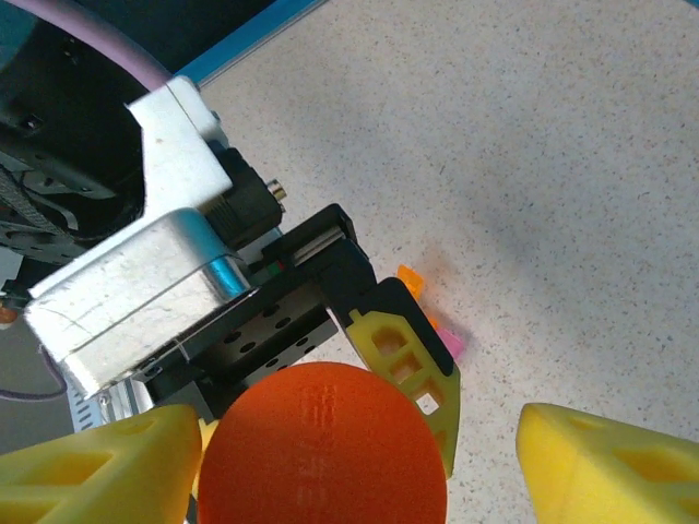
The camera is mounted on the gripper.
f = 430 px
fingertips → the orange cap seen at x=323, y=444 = 13 mm
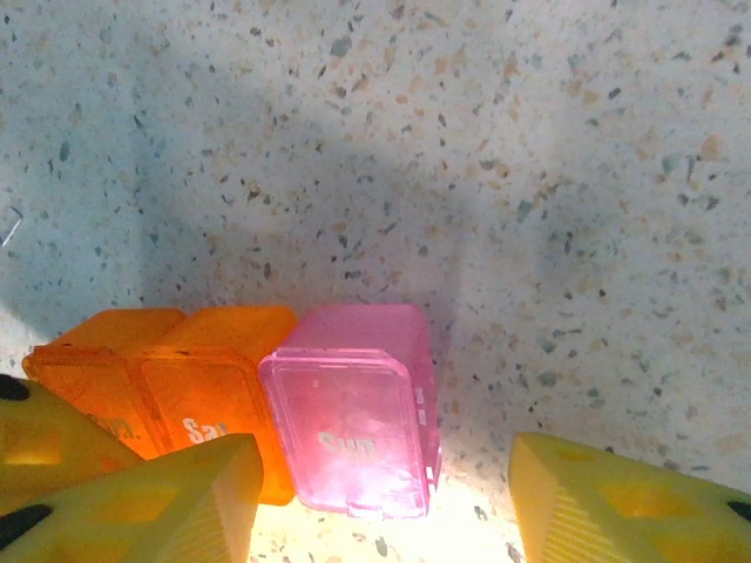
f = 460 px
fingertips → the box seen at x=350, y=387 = 23 mm
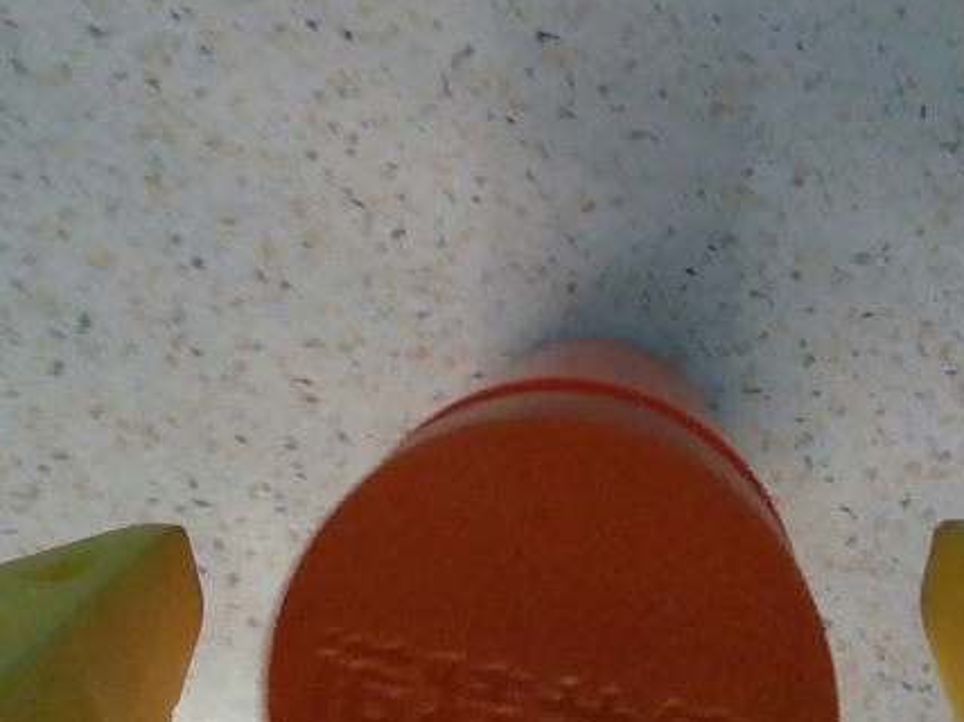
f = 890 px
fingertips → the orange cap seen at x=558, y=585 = 19 mm
